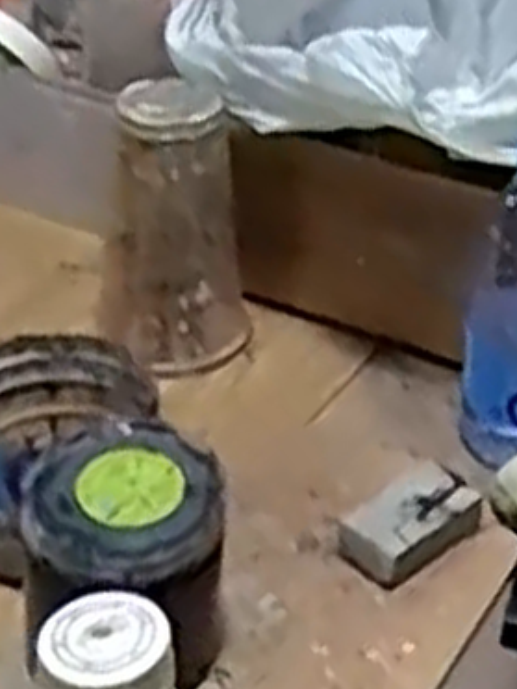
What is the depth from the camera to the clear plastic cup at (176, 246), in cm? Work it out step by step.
Edge pixels: (149, 79), (181, 375)
Physical size across the line of sight ~ 17.6 cm
Size in pixels = sqrt((181 - 149)**2 + (375 - 79)**2) = 298 px
Focal length ~ 1420 px
Distance = focal length * physical size / size in pixels = 1420 * 17.6 / 298 = 83.9 cm
